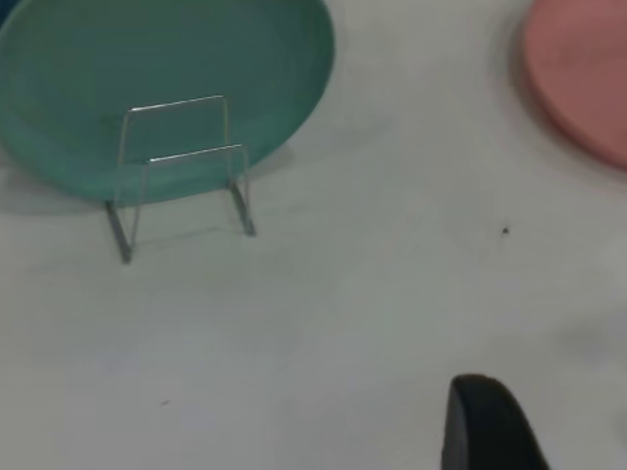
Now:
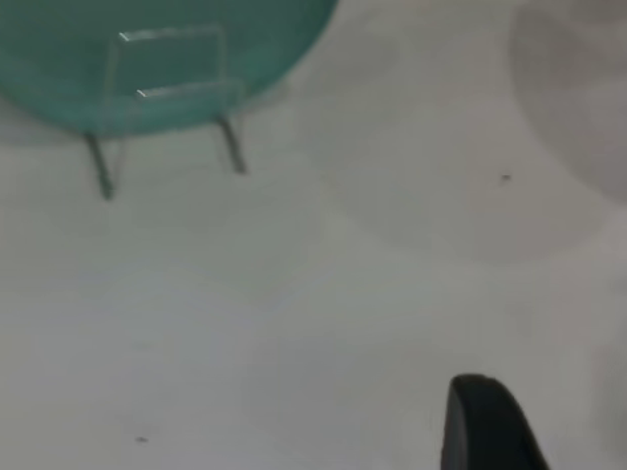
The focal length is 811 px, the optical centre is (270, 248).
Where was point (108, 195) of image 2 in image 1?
[127, 262]
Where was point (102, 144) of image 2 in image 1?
[119, 212]
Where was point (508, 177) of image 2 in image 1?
[506, 230]
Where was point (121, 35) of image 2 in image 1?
[134, 109]
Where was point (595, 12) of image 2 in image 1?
[582, 71]
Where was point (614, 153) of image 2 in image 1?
[610, 201]
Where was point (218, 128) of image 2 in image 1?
[228, 193]
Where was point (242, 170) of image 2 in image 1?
[252, 232]
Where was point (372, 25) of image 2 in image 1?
[370, 92]
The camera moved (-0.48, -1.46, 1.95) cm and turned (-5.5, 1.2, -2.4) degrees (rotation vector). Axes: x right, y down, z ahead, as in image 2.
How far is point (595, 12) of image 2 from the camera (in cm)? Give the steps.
Same point in image 1: (582, 71)
Lens distortion: small
With the camera's turn undone = (582, 71) rotated by (5.5, -1.2, 2.4) degrees = (579, 3)
Disparity in x = 579 - 595 = -16 px
Pixels from centre = 579 - 270 = 309 px
Depth = (focal length * move right - pixels from centre * move ahead) / disparity = (811 * (-0.48) - 309 * 1.95) / (-16) = (-389.28 - 602.55) / (-16) = -991.83 / (-16) = 62.0 cm
